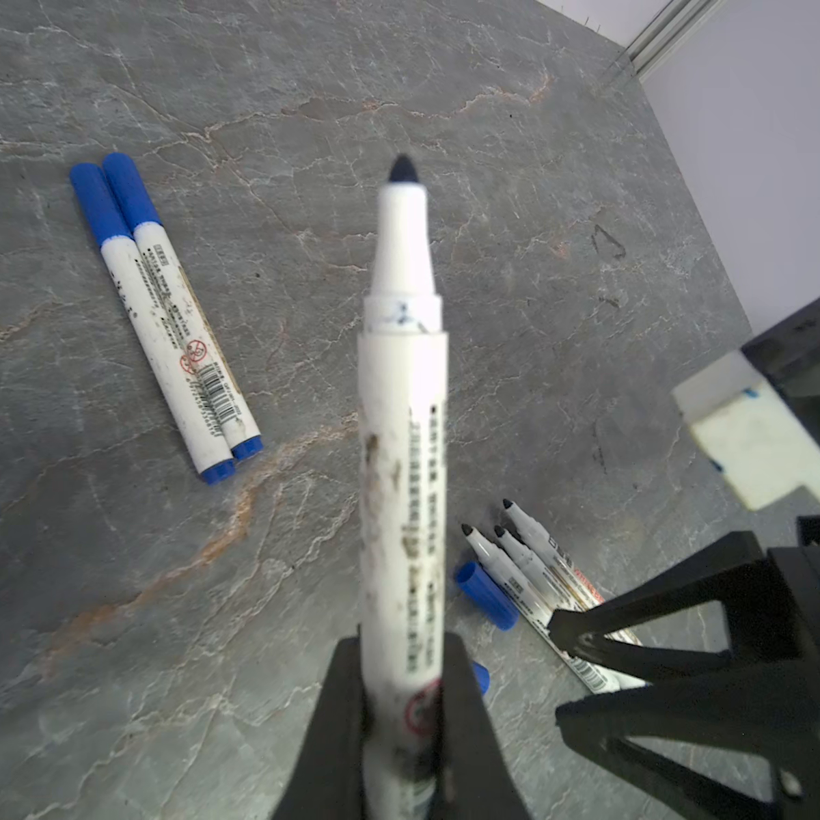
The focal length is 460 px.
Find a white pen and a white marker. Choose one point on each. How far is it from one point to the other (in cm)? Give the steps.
White pen: at (400, 339), depth ≈ 6.1 cm
White marker: at (204, 363), depth ≈ 19.2 cm
Offset across the image ≈ 7.9 cm
Depth offset = 19.2 - 6.1 = 13.1 cm
Distance = √(offset across the image² + depth offset²) = √(7.9² + 13.1²) = 15.3 cm
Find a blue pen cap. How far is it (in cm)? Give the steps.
Position in the image: (122, 172)
Opposite edges: (112, 153), (143, 221)
Apparent size = √((143 - 112)² + (221 - 153)²) = 75 px
Physical size ≈ 3.3 cm
Distance = focal length · physical size / apparent size = 460 · 3.3 / 75 = 20.2 cm
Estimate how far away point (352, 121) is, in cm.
30.0
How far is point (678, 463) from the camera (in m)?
0.368
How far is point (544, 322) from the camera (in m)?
0.337
